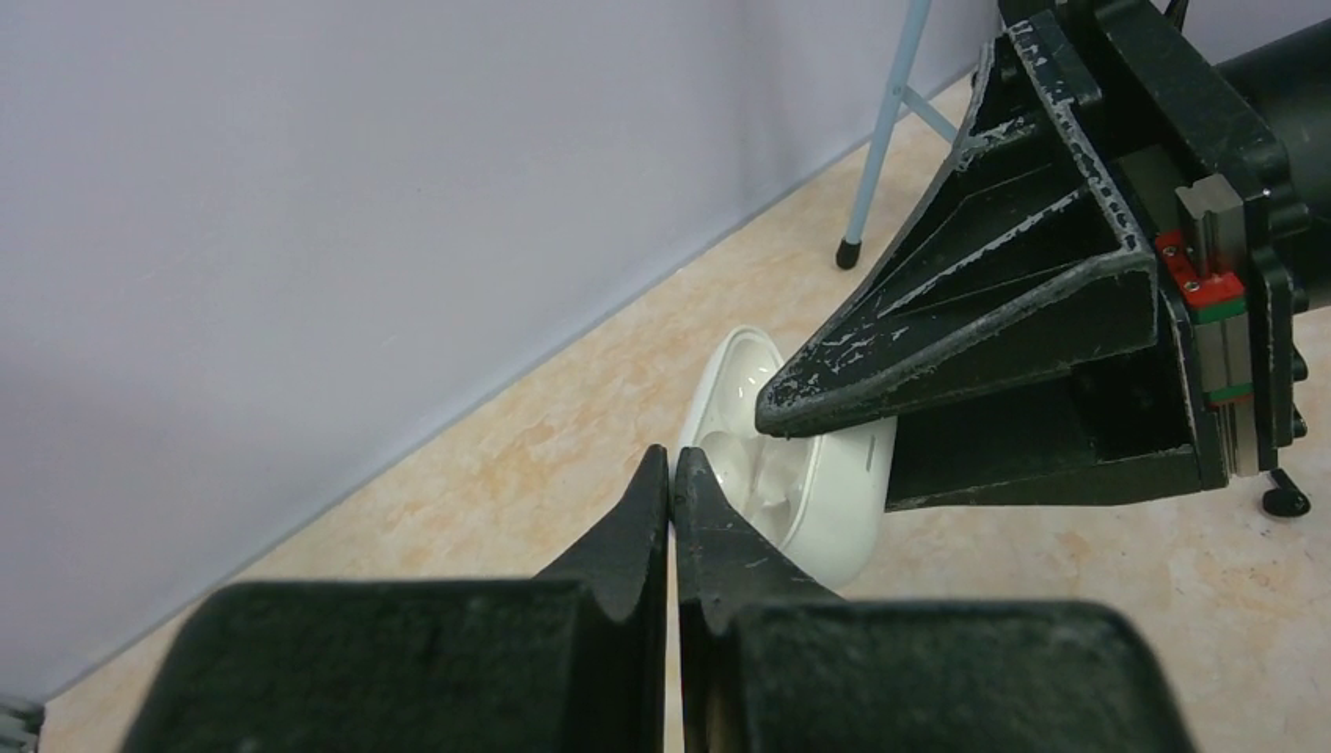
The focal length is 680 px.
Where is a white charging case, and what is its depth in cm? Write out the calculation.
Pixel: (801, 485)
Endpoints: (694, 393), (879, 515)
Span in pixels = sqrt((879 - 694)^2 + (515 - 393)^2) = 222 px
Physical span: about 4.9 cm
Depth = focal length * physical span / span in pixels = 680 * 4.9 / 222 = 15.0 cm
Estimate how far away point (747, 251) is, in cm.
66.5
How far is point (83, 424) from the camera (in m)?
0.504
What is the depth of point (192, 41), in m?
0.432
